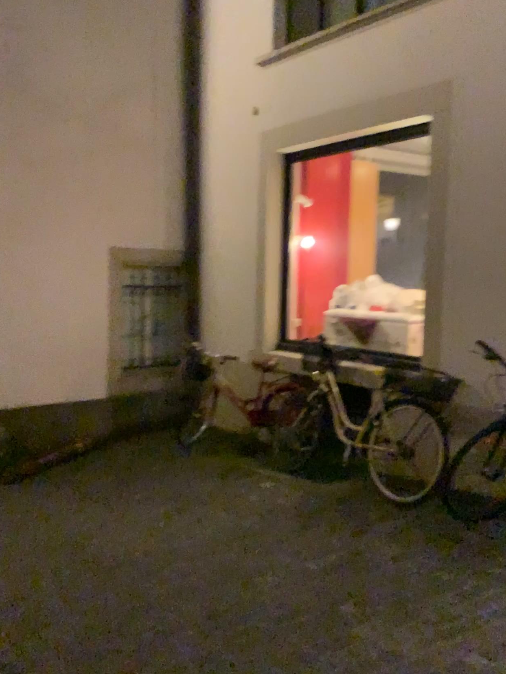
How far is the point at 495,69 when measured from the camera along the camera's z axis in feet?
13.9

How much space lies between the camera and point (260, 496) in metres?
4.83

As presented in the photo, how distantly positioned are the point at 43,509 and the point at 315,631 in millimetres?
2743

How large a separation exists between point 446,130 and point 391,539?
275 cm

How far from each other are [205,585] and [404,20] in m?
4.05

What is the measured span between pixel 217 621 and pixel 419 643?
882 mm

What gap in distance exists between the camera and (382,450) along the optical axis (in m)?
4.81

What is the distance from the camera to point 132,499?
498cm

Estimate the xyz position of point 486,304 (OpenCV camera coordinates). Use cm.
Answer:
(154, -22, 435)

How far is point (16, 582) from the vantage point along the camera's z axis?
359cm

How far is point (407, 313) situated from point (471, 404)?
0.87m

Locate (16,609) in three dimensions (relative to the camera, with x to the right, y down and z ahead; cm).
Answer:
(-116, 134, 325)

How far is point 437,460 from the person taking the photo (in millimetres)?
4685

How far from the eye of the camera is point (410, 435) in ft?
15.4

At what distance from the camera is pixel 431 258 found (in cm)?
470

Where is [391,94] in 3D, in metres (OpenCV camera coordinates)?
(1.04, -1.81, 4.84)

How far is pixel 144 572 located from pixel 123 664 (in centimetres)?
91

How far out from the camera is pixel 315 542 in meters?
3.91
